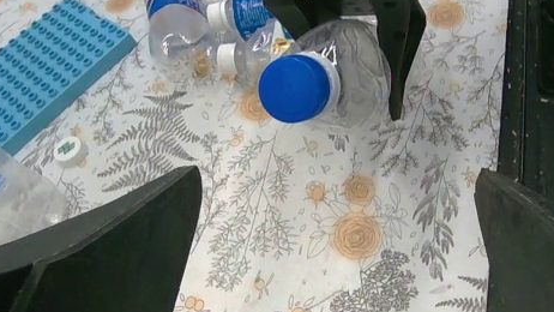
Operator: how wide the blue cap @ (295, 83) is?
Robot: 3.1 cm
